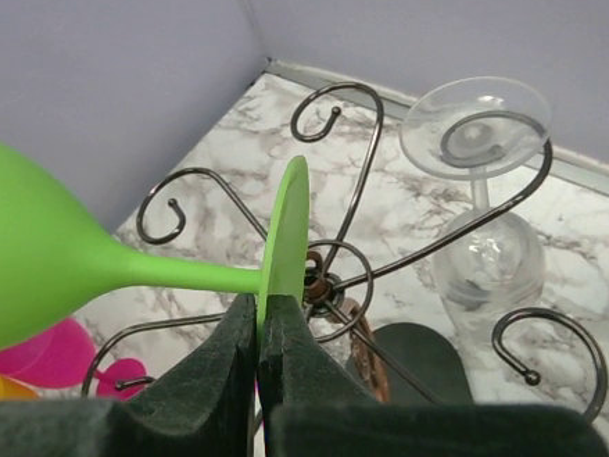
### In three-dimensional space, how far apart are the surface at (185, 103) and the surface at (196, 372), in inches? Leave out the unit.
33.1

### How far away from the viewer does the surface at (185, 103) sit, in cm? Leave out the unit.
88.2

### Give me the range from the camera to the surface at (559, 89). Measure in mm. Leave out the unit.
578

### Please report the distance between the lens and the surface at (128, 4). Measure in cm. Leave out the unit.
75.2

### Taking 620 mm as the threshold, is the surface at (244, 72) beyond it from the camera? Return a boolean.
true

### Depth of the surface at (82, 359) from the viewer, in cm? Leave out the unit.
56.6

